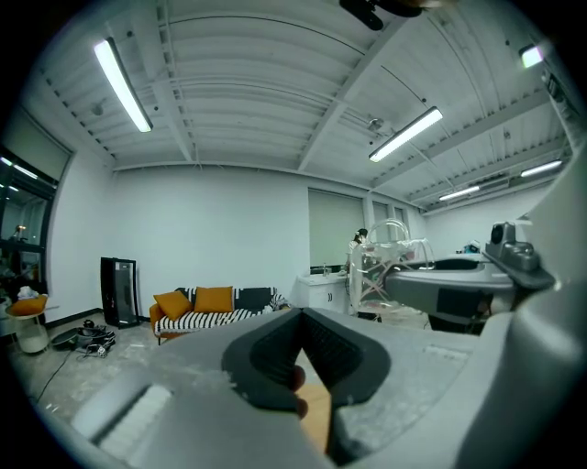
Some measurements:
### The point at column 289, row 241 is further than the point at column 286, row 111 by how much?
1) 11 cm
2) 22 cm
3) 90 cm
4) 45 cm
3

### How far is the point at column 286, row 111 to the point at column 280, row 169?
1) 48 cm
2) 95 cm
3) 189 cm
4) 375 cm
2

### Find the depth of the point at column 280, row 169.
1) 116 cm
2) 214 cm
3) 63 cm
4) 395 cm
2

